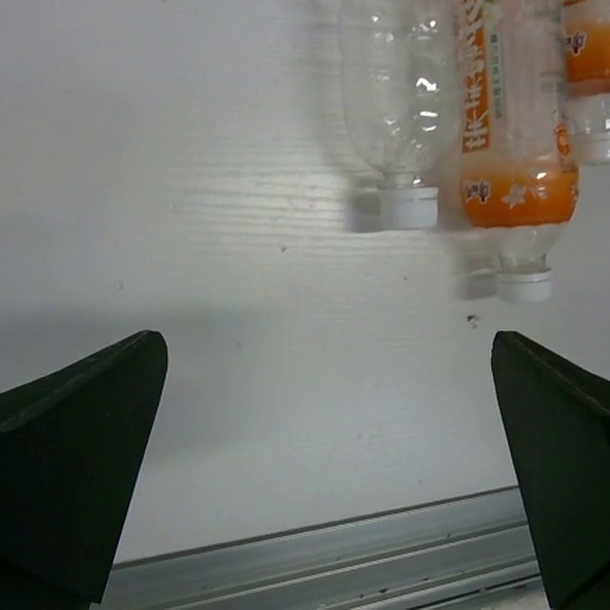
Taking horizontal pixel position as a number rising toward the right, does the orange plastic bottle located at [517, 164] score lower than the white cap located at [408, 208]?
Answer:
no
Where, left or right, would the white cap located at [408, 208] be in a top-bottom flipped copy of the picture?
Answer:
right
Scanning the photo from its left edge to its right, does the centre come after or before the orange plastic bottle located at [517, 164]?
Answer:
before
